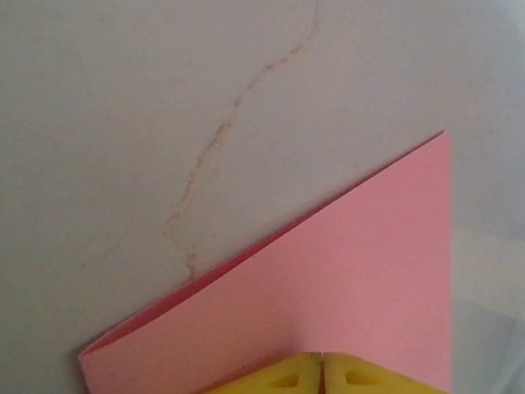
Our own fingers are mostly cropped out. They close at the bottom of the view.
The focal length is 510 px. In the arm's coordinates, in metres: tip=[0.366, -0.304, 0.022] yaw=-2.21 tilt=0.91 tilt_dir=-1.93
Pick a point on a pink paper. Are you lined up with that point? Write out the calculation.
Pink paper: pixel (352, 280)
Going straight down, the gripper lands at: (302, 370)
Error right in the image ≈ 0.016 m
Error up in the image ≈ 0.014 m
Image right, in the arm's axes = (cos(yaw), sin(yaw)) = (cos(-2.21), sin(-2.21)) = (-0.597, -0.803)
Image up, in the arm's axes = (-sin(yaw), cos(yaw)) = (0.803, -0.597)
Move = error right × image right + error up × image up = 0.016 × (-0.597, -0.803) + 0.014 × (0.803, -0.597) = (0.002, -0.021) m
Goal = tip + move = (0.366, -0.304) + (0.002, -0.021) = (0.368, -0.325) m
Length of the move = √(0.002² + (-0.021)²) = 0.021 m
Lined up (within 0.02 m)? 0.021 ≥ 0.02, so no
